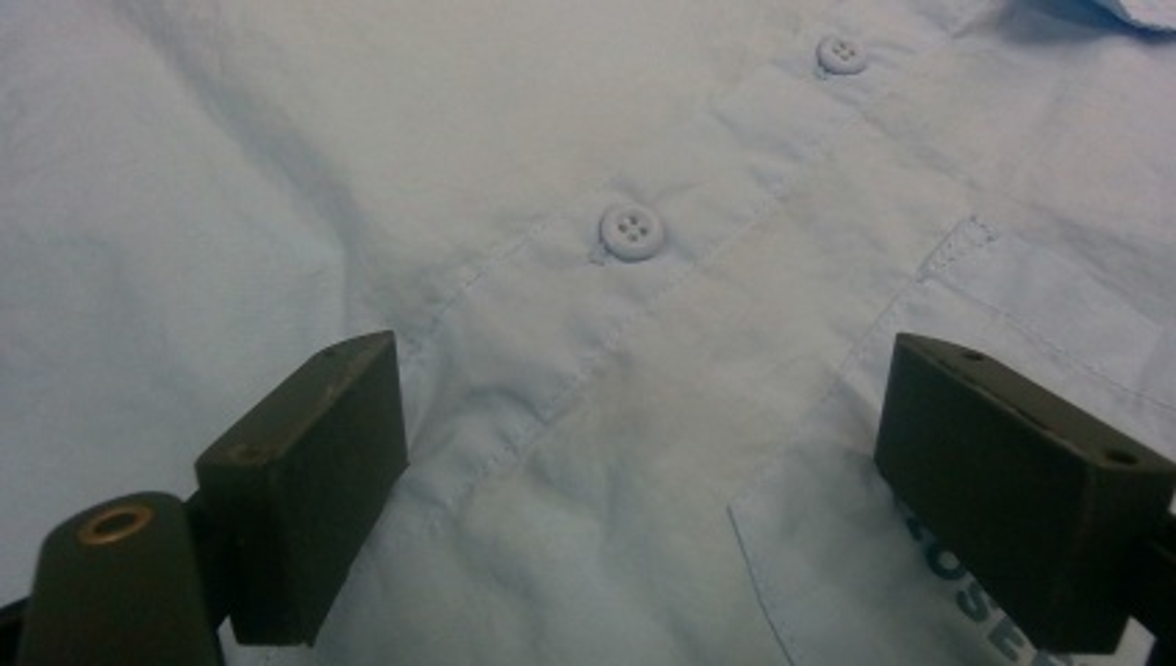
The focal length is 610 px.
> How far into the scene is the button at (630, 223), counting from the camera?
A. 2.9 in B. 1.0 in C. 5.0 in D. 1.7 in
C
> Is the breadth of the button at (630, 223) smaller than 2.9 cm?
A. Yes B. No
A
